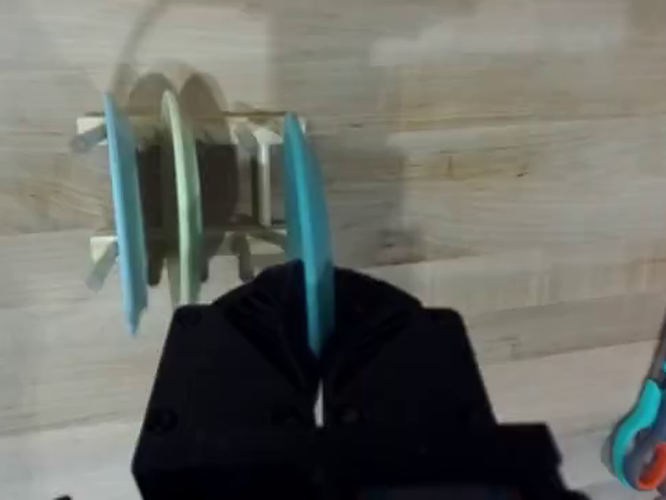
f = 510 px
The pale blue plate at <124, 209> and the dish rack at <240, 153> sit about 117 mm from each other.
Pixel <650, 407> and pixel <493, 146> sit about 274 mm from each other.
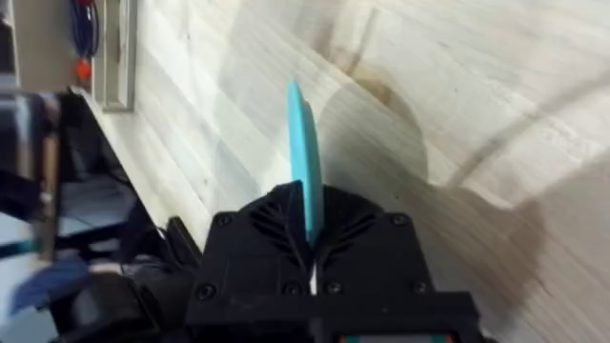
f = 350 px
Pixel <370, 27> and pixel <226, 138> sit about 193 mm from each other.
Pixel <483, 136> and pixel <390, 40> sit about 81 mm from each other.
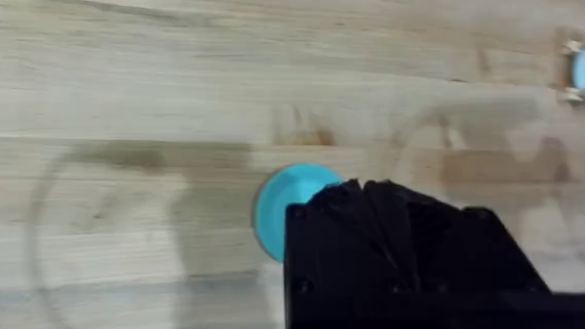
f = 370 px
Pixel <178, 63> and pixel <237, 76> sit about 63 mm from each other.
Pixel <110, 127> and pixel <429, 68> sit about 384 mm from each other.
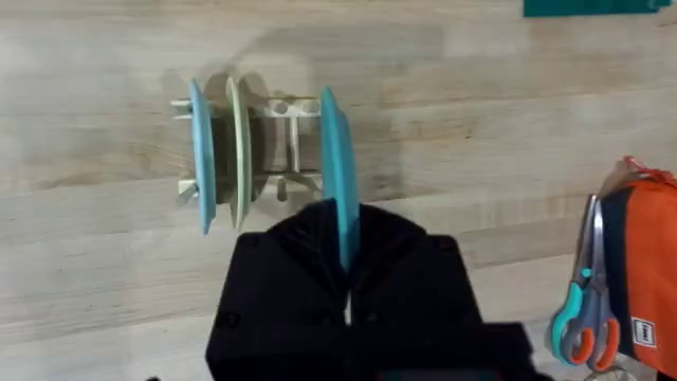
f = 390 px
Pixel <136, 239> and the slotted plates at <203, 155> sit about 158 mm from each other.
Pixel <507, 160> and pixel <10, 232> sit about 471 mm from each other.
